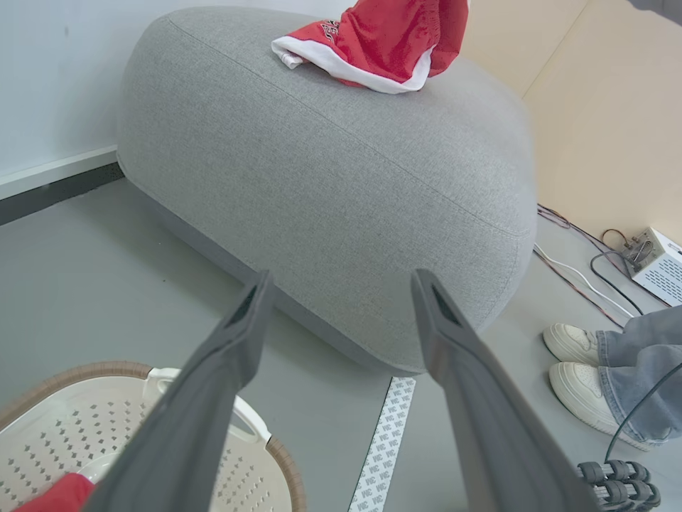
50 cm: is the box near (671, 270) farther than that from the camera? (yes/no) yes
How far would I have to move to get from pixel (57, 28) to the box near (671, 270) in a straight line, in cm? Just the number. 173.6
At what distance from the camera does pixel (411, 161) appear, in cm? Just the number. 38.9
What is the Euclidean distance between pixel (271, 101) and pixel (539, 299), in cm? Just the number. 86.3
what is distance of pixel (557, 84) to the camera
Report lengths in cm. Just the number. 120.9
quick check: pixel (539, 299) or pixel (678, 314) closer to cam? pixel (678, 314)
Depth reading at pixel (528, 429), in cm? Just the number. 6.5
